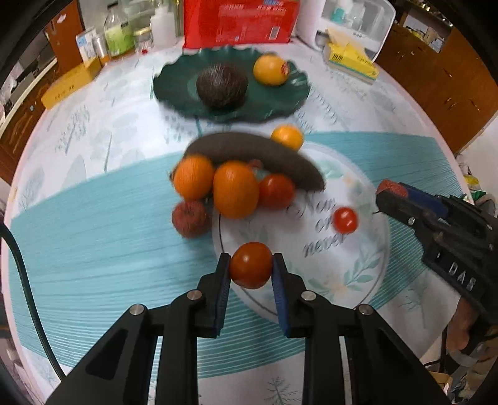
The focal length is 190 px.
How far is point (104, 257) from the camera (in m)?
0.148
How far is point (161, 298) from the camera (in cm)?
14.2
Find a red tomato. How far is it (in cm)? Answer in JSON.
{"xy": [251, 265], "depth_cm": 10.6}
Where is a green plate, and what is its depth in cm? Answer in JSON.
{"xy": [174, 90], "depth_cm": 22.7}
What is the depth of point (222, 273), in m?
0.098
